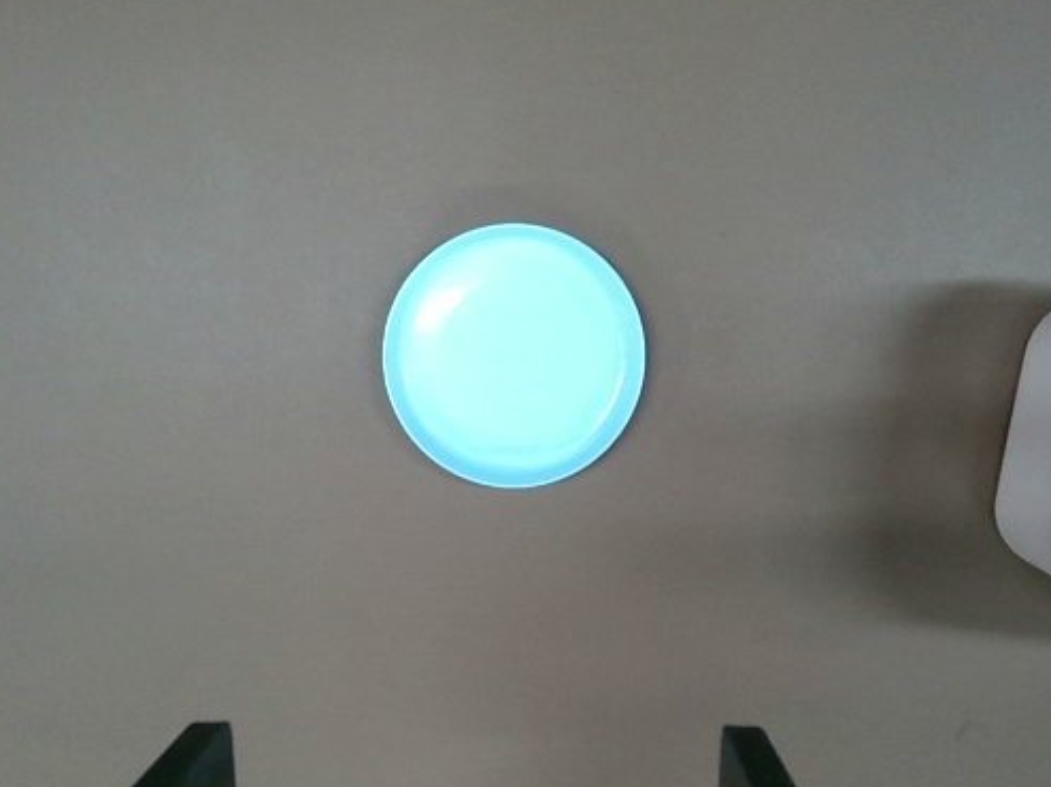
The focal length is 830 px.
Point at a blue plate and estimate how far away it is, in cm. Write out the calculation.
Position in the image: (513, 335)
Opposite edges: (513, 224), (513, 488)
Span in the image = 488 - 224 = 264 px
Real span ~ 18.6 cm
Distance from the camera = focal length * real span / span in the image = 830 * 18.6 / 264 = 58.5 cm
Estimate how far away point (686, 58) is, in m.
0.567
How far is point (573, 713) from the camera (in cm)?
63.5
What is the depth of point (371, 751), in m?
0.643
